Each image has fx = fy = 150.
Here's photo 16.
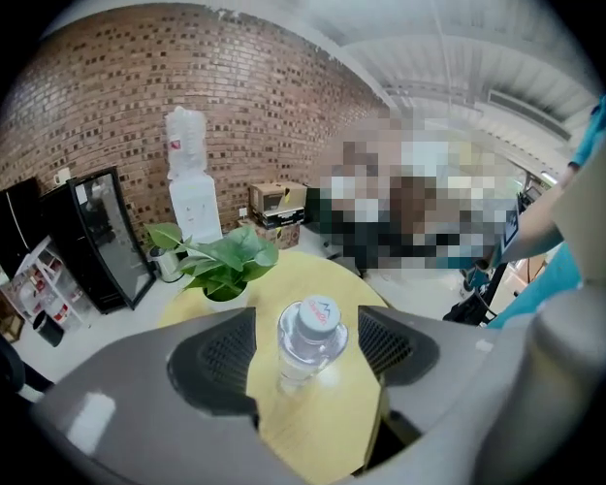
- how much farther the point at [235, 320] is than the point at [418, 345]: 2.6 cm
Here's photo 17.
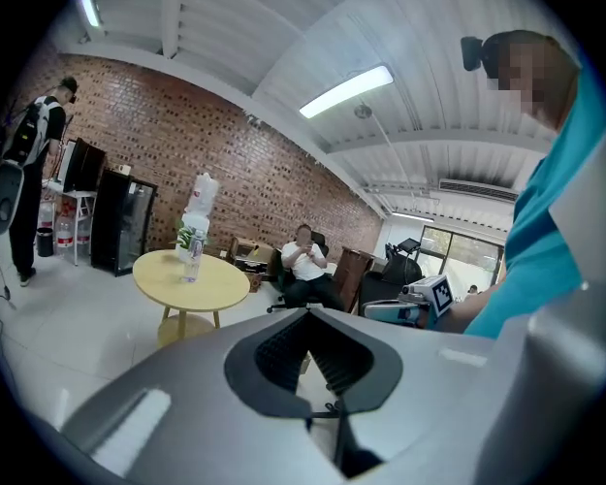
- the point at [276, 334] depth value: 7.1 cm
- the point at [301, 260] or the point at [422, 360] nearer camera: the point at [422, 360]
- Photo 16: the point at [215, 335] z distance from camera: 4.9 cm
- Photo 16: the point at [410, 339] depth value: 4.0 cm
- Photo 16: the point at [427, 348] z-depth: 3.3 cm
